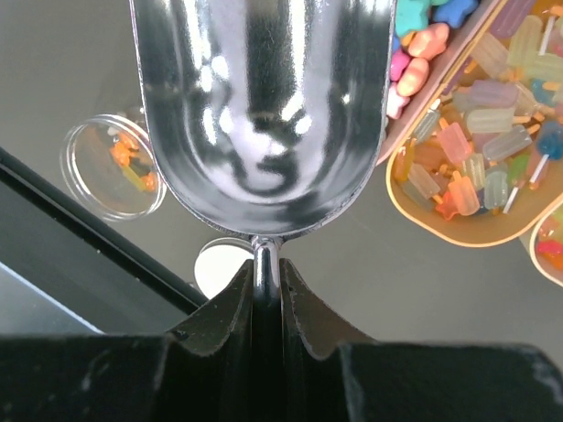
Input: As seen in the photo, which lies farther from the camera: the spot at column 306, row 124 or the spot at column 501, row 327? Answer in JSON.
Output: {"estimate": "spot at column 501, row 327"}
Input: As seen in the photo, which lies farther from the camera: the spot at column 518, row 333 or the spot at column 243, row 223? Answer in JSON.
Output: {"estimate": "spot at column 518, row 333"}
Input: As seen in the photo, which lies farther from the camera: the spot at column 93, row 22 or the spot at column 261, row 179? Answer in JSON.
Output: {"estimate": "spot at column 93, row 22"}
